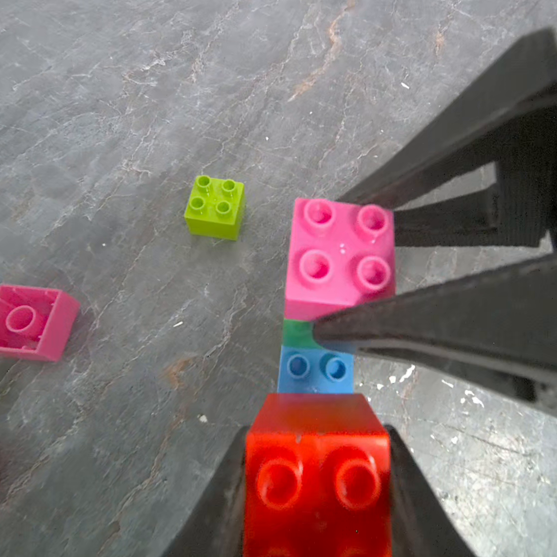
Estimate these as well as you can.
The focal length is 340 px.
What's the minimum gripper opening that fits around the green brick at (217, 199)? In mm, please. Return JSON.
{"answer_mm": 35}

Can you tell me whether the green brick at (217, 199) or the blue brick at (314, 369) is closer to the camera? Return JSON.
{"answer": "blue brick"}

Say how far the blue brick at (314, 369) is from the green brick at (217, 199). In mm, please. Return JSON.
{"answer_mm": 134}

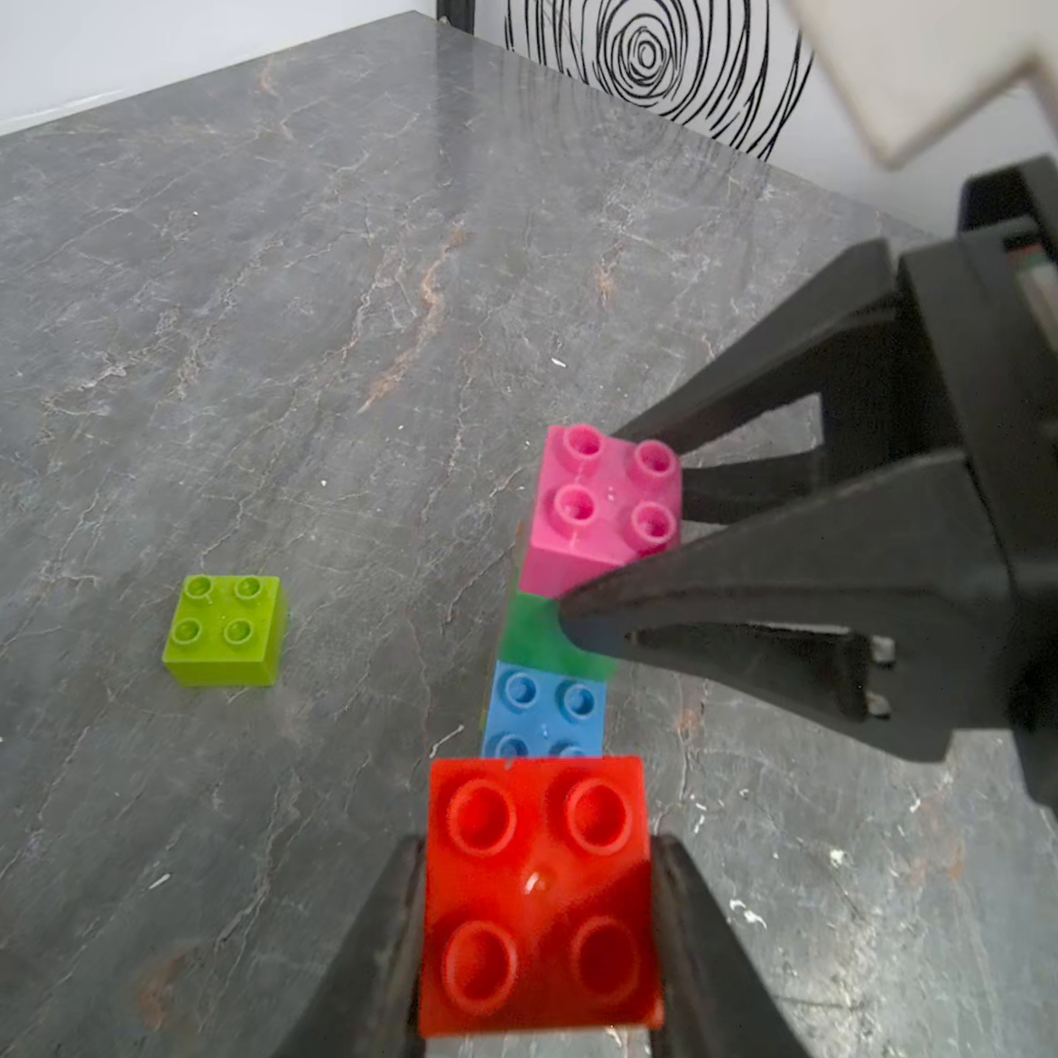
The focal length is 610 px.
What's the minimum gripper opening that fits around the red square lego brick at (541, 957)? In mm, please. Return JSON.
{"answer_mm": 31}

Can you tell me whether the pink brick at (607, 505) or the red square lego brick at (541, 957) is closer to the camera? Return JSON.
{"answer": "red square lego brick"}

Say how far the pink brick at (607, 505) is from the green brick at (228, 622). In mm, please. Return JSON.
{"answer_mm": 143}

